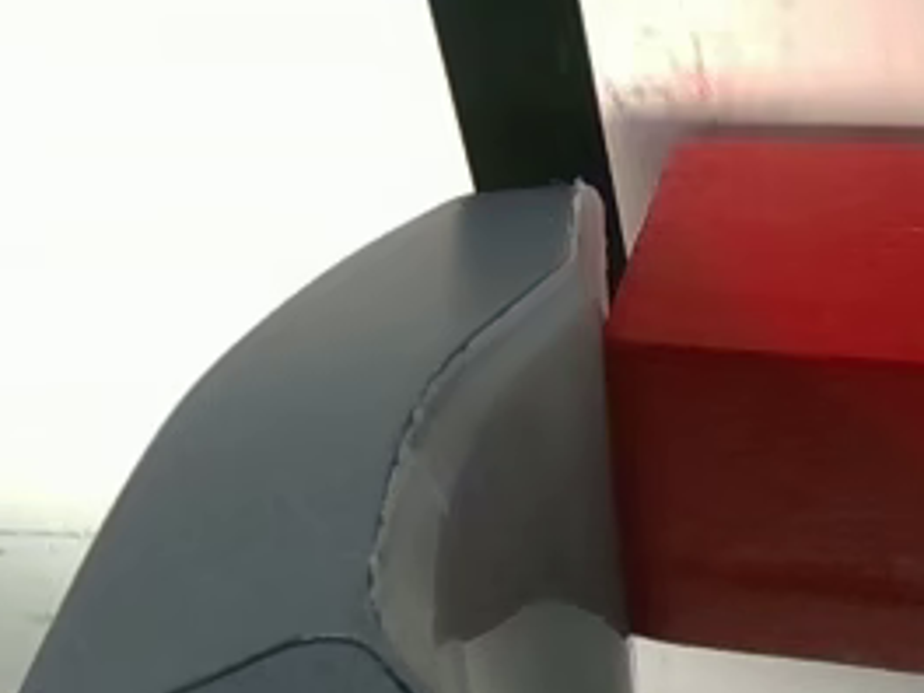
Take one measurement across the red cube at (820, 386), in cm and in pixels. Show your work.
Physical size ≈ 5.3 cm
Endpoints: (789, 657), (849, 143)
Apparent size = √((849 - 789)² + (657 - 143)²) = 517 px
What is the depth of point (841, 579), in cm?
12.5
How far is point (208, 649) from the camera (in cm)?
7.6
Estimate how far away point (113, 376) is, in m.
0.206
